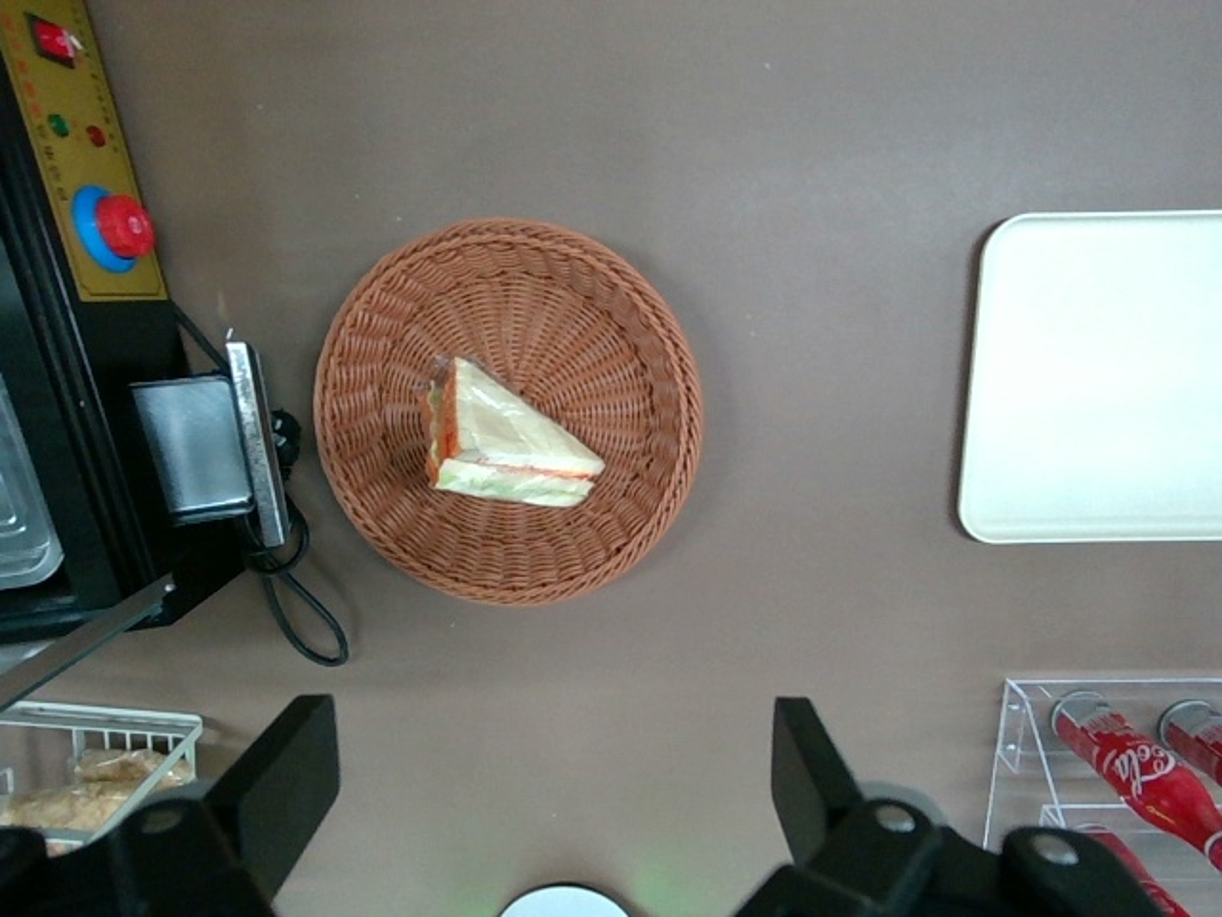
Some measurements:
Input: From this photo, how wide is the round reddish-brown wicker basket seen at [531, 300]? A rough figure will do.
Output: Around 289 millimetres
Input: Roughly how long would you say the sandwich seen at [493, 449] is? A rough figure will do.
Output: Around 130 millimetres
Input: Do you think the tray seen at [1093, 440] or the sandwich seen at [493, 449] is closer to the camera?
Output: The sandwich
